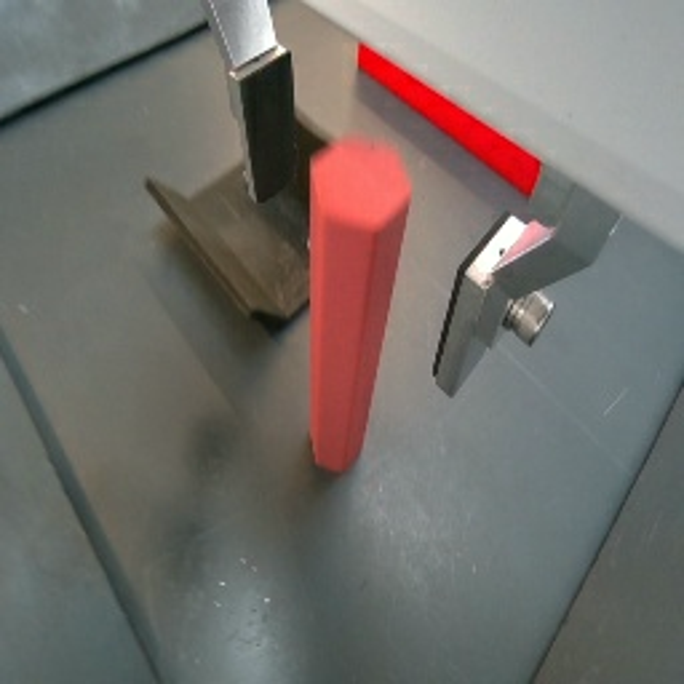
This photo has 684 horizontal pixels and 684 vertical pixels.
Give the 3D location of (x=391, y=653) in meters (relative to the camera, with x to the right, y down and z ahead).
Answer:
(0.029, 0.118, 0.208)

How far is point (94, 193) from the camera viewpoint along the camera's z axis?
0.335 metres

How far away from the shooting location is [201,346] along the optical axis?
279mm

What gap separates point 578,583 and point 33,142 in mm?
475

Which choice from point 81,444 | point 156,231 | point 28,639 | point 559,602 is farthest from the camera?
point 156,231

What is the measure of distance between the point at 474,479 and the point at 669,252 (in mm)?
240

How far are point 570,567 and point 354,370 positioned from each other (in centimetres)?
16.0

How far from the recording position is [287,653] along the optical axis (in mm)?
207

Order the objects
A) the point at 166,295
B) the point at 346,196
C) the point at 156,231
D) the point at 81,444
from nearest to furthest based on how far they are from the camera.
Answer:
the point at 346,196
the point at 81,444
the point at 166,295
the point at 156,231

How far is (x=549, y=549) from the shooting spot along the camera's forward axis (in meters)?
0.233

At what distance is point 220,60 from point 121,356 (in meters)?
0.272

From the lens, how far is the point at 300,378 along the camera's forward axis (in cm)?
27.3

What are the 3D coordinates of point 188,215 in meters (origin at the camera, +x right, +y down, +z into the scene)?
(-0.103, -0.067, 0.293)

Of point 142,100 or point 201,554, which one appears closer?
point 201,554

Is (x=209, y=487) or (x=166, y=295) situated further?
(x=166, y=295)

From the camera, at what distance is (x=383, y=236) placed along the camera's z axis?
12.8 centimetres

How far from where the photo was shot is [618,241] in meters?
0.340

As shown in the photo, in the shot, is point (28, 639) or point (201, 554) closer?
point (28, 639)

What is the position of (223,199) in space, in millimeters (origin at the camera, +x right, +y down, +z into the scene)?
(-88, -85, 330)

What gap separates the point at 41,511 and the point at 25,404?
0.241 ft

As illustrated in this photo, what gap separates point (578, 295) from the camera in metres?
0.313

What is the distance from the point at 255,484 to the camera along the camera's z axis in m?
0.242
